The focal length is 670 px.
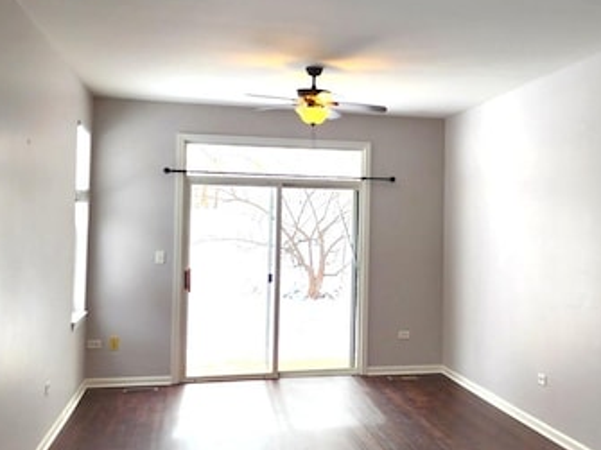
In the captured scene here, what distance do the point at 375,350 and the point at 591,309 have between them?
3143 millimetres

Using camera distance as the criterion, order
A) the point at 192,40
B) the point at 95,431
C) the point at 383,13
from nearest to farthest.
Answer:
the point at 383,13 → the point at 192,40 → the point at 95,431

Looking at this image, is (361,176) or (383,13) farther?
(361,176)

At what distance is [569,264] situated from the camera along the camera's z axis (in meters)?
4.60

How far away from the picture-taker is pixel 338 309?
7.16 metres

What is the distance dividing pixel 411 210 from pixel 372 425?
2667 millimetres

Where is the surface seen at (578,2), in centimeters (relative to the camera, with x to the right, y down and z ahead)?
(145, -117, 330)

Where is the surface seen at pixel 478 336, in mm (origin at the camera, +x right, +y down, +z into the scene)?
(1712, 1072, 6291)

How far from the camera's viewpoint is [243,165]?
6994 mm

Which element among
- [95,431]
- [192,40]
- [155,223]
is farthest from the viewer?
[155,223]

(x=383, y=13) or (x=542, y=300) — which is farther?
(x=542, y=300)

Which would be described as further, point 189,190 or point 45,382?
point 189,190

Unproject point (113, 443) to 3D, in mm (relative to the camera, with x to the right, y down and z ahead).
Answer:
(-1267, 1523, 4998)

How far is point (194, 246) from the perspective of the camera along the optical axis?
6.98 metres

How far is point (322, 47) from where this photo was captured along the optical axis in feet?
14.7

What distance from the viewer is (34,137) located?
4373 millimetres

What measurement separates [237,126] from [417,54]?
2.79 meters

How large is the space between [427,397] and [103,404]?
2835 mm

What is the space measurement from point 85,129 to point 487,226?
12.3ft

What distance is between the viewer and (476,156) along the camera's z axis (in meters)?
6.39

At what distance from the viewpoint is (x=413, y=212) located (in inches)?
283

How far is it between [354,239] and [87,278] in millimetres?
2622

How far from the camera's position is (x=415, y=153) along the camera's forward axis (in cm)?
721
